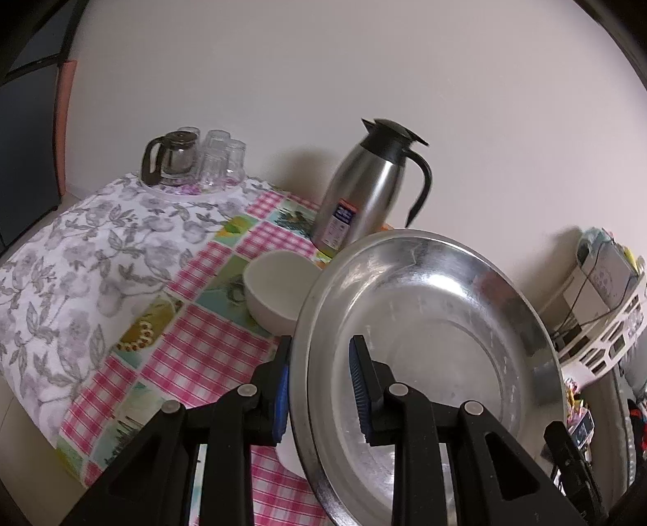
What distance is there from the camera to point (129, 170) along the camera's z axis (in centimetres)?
68.5

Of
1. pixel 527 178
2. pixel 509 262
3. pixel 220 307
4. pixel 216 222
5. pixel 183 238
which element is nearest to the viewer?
pixel 220 307

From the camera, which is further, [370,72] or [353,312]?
[370,72]

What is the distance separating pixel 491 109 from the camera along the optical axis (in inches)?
16.62

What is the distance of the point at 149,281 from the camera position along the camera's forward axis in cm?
29.3

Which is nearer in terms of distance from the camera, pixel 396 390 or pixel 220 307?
pixel 396 390

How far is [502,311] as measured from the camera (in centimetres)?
17.6

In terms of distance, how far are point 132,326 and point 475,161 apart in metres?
0.74

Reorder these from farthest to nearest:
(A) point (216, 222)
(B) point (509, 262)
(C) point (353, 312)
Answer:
(B) point (509, 262)
(A) point (216, 222)
(C) point (353, 312)

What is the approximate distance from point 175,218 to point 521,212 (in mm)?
838

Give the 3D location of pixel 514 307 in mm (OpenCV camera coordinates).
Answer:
(166, 36, 170)

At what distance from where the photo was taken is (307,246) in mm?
485

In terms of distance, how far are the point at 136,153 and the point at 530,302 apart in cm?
148.0

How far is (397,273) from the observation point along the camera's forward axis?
16.8 cm

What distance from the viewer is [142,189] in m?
0.43

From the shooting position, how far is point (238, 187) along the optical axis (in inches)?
21.68

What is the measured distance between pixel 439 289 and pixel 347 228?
28.2 centimetres

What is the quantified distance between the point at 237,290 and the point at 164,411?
297mm

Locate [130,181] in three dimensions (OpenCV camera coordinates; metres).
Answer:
(-0.447, -0.199, 0.437)

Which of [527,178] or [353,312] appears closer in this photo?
[353,312]

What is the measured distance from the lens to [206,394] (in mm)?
224

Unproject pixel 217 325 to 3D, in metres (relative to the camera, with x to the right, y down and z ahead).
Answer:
(-0.135, 0.078, 0.292)

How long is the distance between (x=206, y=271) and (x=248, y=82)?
0.50 metres
